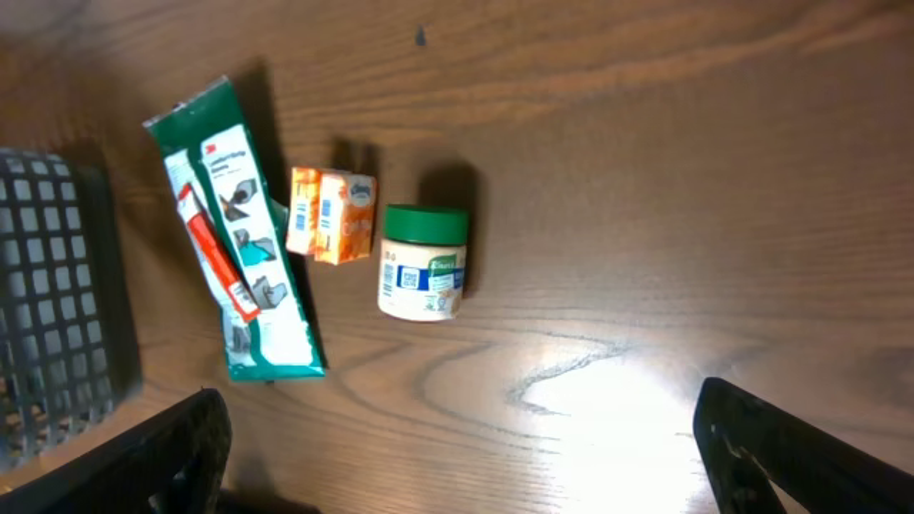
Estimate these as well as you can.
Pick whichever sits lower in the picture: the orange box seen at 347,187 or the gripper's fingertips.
the gripper's fingertips
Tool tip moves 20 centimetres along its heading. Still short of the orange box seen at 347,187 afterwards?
yes
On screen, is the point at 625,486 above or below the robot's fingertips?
below
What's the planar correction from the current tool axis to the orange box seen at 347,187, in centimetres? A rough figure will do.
9 centimetres left, 4 centimetres down
